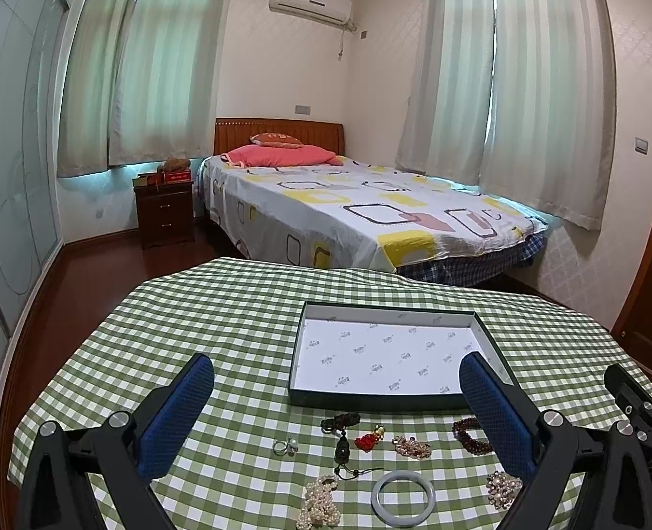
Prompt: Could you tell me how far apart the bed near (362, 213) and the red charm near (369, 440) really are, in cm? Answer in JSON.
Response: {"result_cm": 77.5}

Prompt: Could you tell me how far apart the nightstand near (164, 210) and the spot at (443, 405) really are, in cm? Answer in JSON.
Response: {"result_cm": 218.4}

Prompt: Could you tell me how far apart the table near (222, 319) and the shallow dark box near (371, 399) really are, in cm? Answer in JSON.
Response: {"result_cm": 30.8}

